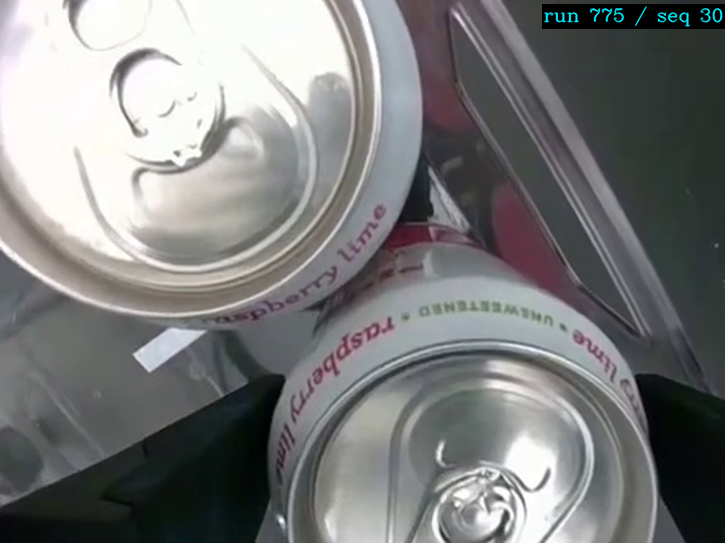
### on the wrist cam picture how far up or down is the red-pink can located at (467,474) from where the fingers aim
down 0.3 centimeters

